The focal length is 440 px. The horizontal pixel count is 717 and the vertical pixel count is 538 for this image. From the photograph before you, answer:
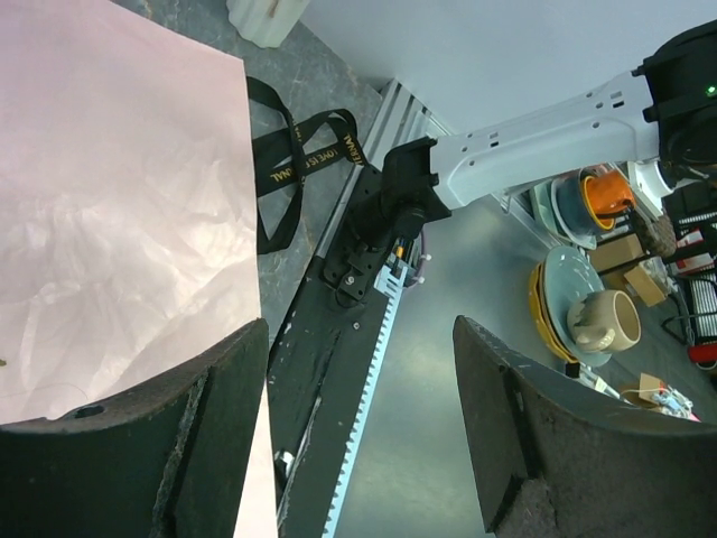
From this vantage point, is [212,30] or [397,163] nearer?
[397,163]

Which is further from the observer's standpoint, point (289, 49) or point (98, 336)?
point (289, 49)

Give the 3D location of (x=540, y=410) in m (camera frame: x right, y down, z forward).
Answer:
(0.031, 0.024, 0.076)

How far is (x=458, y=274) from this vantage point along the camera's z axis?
0.667 metres

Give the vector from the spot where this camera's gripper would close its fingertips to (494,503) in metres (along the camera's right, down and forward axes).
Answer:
(0.032, 0.036, -0.047)

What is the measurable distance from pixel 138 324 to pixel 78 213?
0.107m

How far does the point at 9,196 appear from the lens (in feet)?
1.126

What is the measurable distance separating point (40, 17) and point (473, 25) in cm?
52.4

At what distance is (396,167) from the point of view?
46.0cm

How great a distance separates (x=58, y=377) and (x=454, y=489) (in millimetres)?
437

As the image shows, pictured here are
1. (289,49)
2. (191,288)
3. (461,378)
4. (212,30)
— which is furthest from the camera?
(289,49)

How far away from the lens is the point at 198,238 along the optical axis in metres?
0.428

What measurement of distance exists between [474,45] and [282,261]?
44.8 centimetres

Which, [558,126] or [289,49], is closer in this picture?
[558,126]

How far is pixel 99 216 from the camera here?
379mm

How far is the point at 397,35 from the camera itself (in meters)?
0.667

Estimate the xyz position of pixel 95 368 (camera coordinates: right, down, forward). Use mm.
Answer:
(-215, 78, 347)

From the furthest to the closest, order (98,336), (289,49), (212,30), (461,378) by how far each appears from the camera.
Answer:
1. (289,49)
2. (212,30)
3. (98,336)
4. (461,378)

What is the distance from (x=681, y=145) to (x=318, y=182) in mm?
375

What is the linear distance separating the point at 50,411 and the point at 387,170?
366mm

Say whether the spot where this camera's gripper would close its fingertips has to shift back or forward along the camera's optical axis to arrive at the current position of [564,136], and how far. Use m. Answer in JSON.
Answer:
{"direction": "forward", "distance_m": 0.220}

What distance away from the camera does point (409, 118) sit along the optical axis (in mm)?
720

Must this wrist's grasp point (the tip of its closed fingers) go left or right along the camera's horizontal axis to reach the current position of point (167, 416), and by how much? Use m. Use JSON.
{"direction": "left", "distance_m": 0.031}

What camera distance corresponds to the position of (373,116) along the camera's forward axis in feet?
2.183

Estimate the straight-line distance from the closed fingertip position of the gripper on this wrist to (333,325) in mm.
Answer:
352

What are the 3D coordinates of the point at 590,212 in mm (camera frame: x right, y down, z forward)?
(430, -111, 831)

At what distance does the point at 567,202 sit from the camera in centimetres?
86.0
